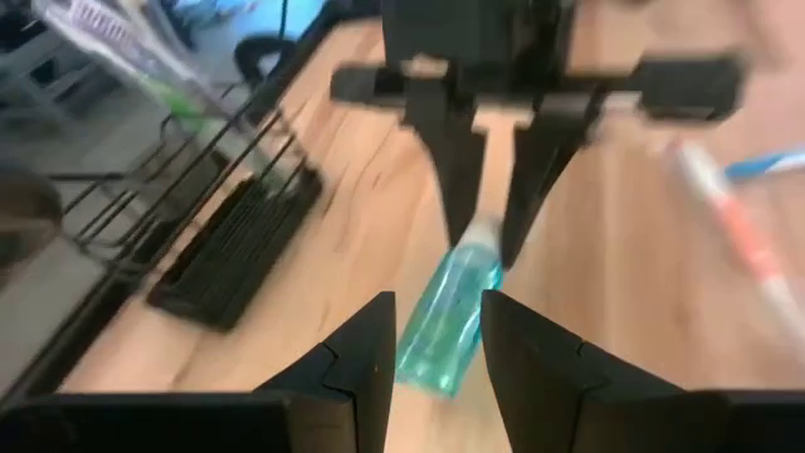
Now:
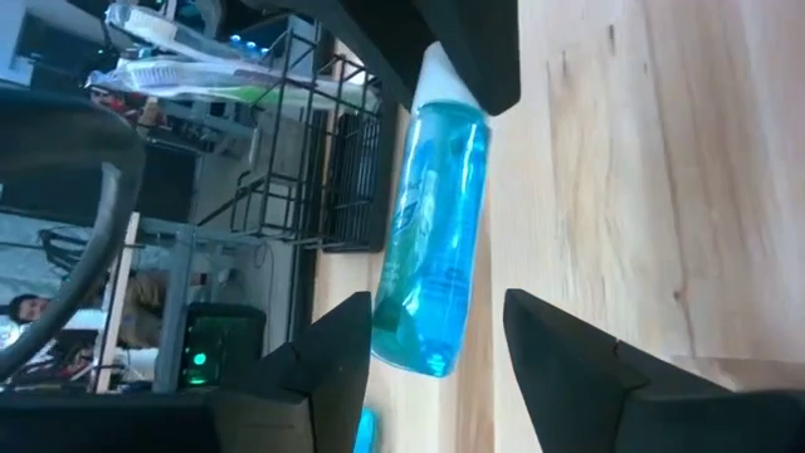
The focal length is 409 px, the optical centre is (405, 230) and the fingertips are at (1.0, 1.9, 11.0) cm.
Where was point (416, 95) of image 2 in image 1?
[468, 233]
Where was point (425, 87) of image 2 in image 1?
[478, 234]
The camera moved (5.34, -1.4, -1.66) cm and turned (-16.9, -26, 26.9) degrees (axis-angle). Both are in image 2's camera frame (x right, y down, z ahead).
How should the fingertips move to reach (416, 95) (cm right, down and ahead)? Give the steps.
Same point in image 1: (468, 233)
Lens distortion: small
Corrected for the turn = (468, 233) rotated by (16.9, 26, -26.9) degrees = (652, 10)
Shift in x = 652 − 416 = 236 px
Pixels from centre = 652 − 405 = 247 px
Depth = (focal length × move right − pixels from centre × move ahead) ÷ shift = (409 × 5.34 − 247 × (-1.66)) ÷ 236 = (2184.06 − (-410.02)) ÷ 236 = 2594.08 ÷ 236 = 11.0 cm
Right of the camera = (x − centre x) × depth ÷ focal length = (416 − 405) × 11.0 ÷ 409 = 0.3 cm
Down from the camera = (y − centre y) × depth ÷ focal length = (95 − 230) × 11.0 ÷ 409 = -3.6 cm
From the fingertips = (right, down, depth) − fingertips = (0.3, -3.6, 11.0) − (1.0, 1.9, 11.0) = (-0.7, -5.5, 0.0) cm
Would closing now pinch that exact spot? no
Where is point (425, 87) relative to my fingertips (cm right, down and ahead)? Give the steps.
Same point in image 1: (478, 234)
Lens distortion: small
Corrected for the turn = (478, 234) rotated by (16.9, 26, -26.9) degrees = (667, 3)
Shift in x = 667 − 425 = 242 px
Pixels from centre = 667 − 405 = 262 px
Depth = (focal length × move right − pixels from centre × move ahead) ÷ shift = (409 × 5.34 − 262 × (-1.66)) ÷ 242 = (2184.06 − (-434.92)) ÷ 242 = 2618.98 ÷ 242 = 10.8 cm
Right of the camera = (x − centre x) × depth ÷ focal length = (425 − 405) × 10.8 ÷ 409 = 0.5 cm
Down from the camera = (y − centre y) × depth ÷ focal length = (87 − 230) × 10.8 ÷ 409 = -3.8 cm
From the fingertips = (right, down, depth) − fingertips = (0.5, -3.8, 10.8) − (1.0, 1.9, 11.0) = (-0.5, -5.7, -0.2) cm
Would closing now pinch that exact spot? no
